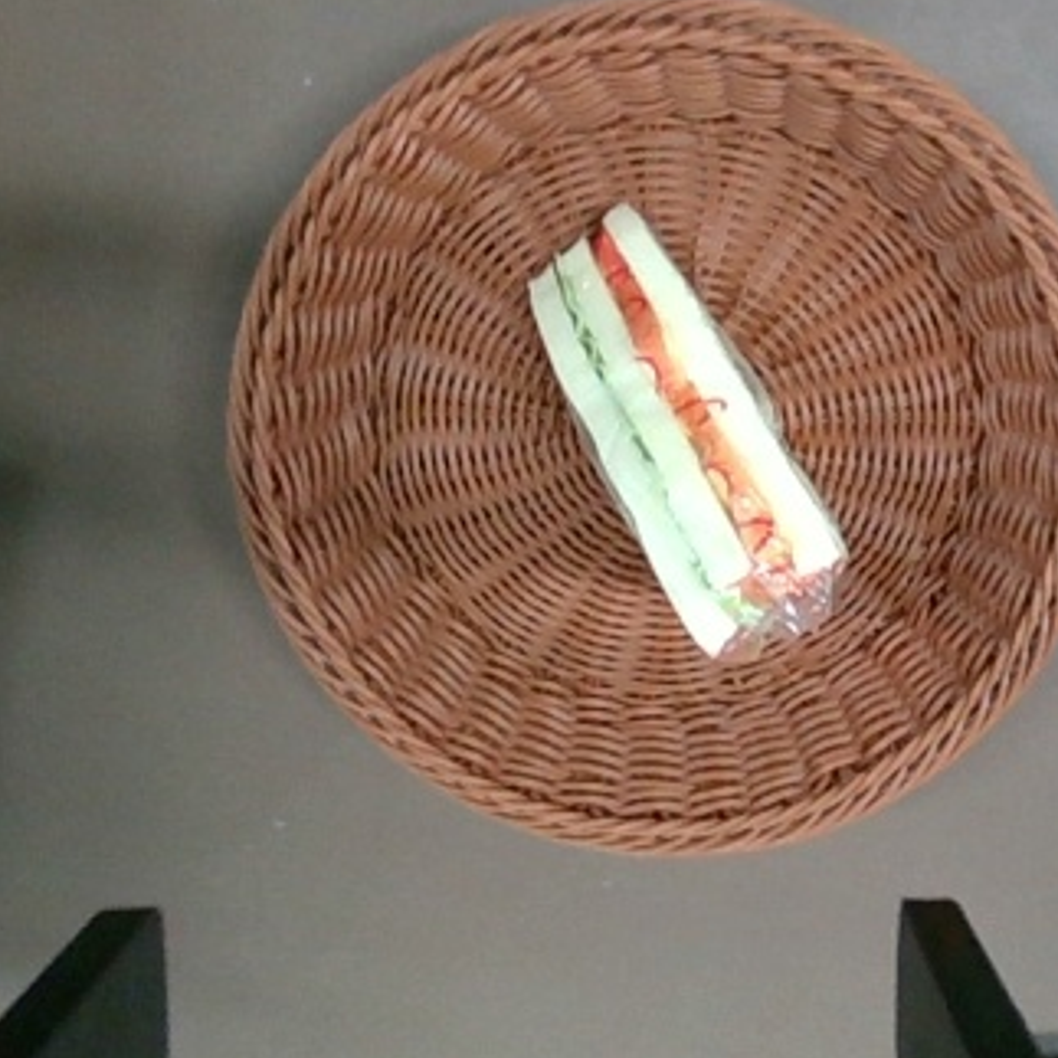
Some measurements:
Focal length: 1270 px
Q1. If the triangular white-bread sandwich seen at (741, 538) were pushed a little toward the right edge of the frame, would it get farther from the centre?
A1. Yes

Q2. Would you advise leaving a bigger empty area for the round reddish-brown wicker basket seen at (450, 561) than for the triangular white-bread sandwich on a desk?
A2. Yes

